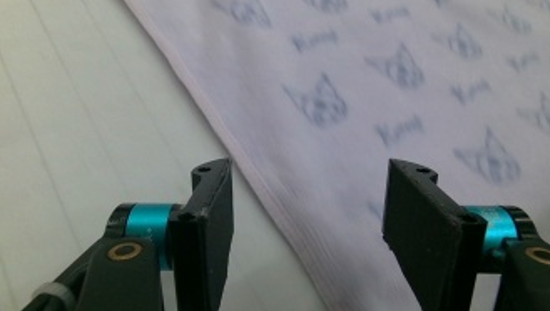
<question>Okay, the spot at pixel (544, 71) versus the spot at pixel (71, 194): which one's closer to the camera? Answer in a sentence.</question>
<answer>For the spot at pixel (544, 71) versus the spot at pixel (71, 194), closer to the camera is the spot at pixel (71, 194).</answer>
<question>Quick one: depth of the spot at pixel (258, 50)? A rough figure will do. Answer in a sentence.</question>
<answer>In camera coordinates, the spot at pixel (258, 50) has a depth of 17 cm.</answer>
<question>How much distance separates the camera from the spot at pixel (239, 152)? A rough figure will do. Answer in a sentence.</question>
<answer>The camera sees the spot at pixel (239, 152) at a depth of 14 cm.</answer>
<question>Give me the range from the camera to the spot at pixel (181, 2). A rough figure will do. Answer in a sentence.</question>
<answer>The estimated depth of the spot at pixel (181, 2) from the camera is 18 cm.</answer>
<question>depth from camera for the spot at pixel (49, 231)
A rough figure will do. Answer in a sentence.</question>
<answer>The camera is separated from the spot at pixel (49, 231) by 11 cm.</answer>
<question>Distance of the spot at pixel (318, 174) from the lens? A rough figure will do. Answer in a sentence.</question>
<answer>The distance from the camera to the spot at pixel (318, 174) is 14 cm.</answer>
